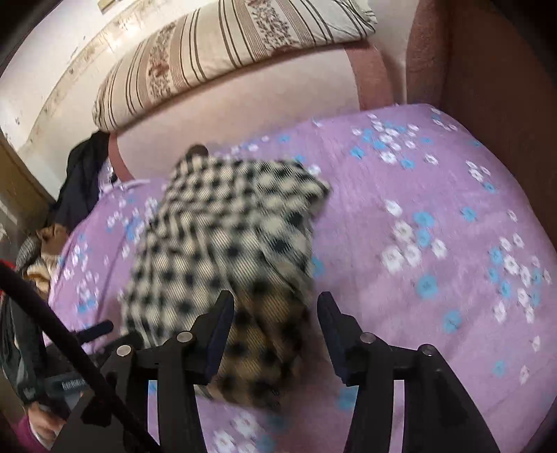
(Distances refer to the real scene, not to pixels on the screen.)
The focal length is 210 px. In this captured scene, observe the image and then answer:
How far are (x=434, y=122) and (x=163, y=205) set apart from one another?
521mm

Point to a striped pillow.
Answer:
(223, 52)

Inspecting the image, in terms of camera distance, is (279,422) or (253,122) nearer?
(279,422)

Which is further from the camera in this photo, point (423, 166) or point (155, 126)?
point (155, 126)

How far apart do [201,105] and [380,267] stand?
1.540ft

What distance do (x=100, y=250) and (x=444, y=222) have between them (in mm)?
647

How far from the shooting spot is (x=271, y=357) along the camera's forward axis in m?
0.14

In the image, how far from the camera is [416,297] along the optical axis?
6.59 inches

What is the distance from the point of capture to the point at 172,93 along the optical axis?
354 millimetres

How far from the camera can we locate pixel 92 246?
413mm

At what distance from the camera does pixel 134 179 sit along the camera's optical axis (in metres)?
0.52

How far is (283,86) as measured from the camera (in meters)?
0.36

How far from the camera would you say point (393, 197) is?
9.21 inches

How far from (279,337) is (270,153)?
0.32 m

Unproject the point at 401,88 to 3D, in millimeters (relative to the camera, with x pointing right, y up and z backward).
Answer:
(301, 362, -348)

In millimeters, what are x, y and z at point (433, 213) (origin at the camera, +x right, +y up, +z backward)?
(190, 32, -205)

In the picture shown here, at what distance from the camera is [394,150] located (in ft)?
0.92

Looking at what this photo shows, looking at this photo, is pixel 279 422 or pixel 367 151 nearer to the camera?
pixel 279 422
